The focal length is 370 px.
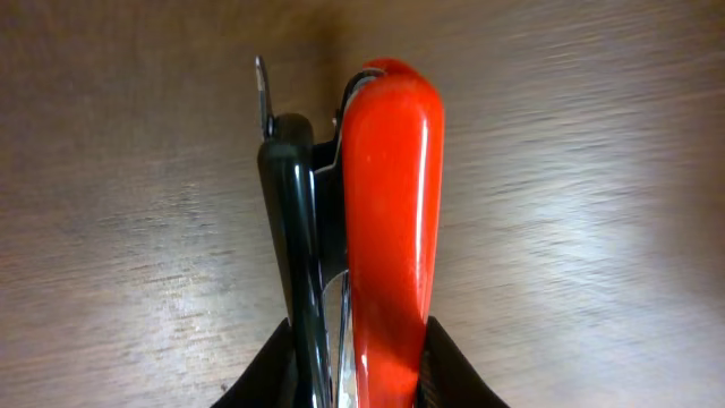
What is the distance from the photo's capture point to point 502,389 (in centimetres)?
15.0

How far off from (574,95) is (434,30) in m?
0.041

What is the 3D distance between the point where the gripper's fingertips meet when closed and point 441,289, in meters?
0.038

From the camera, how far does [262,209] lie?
10.3 centimetres

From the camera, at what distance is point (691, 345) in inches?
5.70

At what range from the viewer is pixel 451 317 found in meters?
0.128

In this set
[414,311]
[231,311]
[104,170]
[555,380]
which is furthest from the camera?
[555,380]

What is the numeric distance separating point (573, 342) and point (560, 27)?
11.4cm

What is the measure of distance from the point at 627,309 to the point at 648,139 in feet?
0.219

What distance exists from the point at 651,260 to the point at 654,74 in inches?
2.52

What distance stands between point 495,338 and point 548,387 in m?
0.042

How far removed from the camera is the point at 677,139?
102 mm

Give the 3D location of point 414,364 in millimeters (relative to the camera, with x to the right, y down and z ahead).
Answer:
(10, 32, 74)

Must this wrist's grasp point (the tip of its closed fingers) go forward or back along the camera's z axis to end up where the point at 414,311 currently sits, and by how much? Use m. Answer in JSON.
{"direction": "back", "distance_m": 0.028}

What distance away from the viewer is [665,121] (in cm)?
9.9

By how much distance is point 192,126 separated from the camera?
0.091 metres

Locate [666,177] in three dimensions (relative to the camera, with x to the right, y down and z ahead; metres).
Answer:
(0.090, -0.008, 0.107)

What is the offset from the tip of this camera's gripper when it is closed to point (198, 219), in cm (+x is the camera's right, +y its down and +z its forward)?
(-4.5, -3.0, 0.8)

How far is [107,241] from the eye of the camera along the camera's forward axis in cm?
10.5

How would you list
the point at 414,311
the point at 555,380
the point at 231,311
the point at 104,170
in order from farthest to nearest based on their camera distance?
the point at 555,380, the point at 231,311, the point at 104,170, the point at 414,311

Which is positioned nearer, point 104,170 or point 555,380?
point 104,170

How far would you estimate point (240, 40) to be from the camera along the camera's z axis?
0.083 metres

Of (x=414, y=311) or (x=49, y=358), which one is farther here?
(x=49, y=358)

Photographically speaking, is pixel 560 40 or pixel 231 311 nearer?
pixel 560 40

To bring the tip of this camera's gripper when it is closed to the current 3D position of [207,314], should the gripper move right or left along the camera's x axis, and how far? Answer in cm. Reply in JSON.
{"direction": "left", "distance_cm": 5.0}

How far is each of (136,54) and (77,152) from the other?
0.031m

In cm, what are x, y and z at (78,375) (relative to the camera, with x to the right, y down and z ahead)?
(-10.2, 6.1, 13.1)
